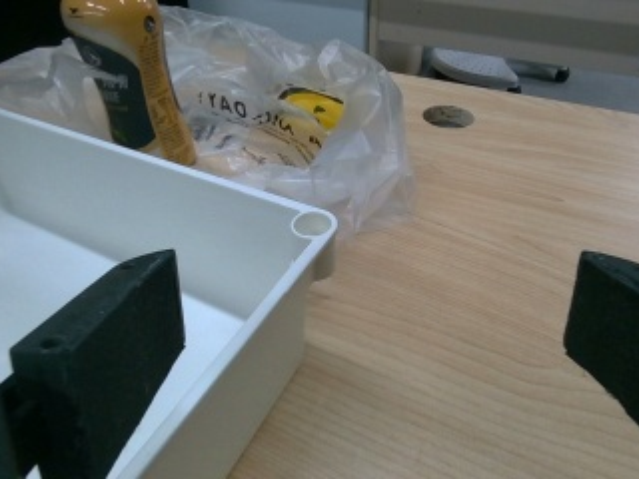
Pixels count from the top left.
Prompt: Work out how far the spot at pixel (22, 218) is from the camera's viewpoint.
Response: ~31.3 centimeters.

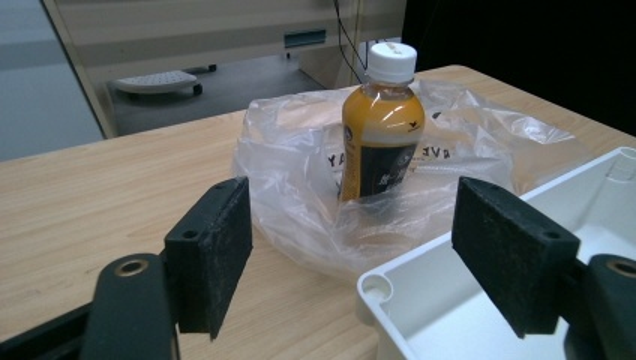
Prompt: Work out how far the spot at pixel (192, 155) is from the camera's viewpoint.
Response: ~39.2 centimeters.

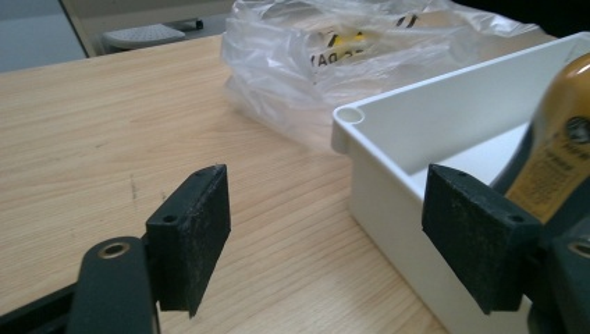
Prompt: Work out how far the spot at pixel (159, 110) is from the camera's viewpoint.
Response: ~32.2 centimeters.

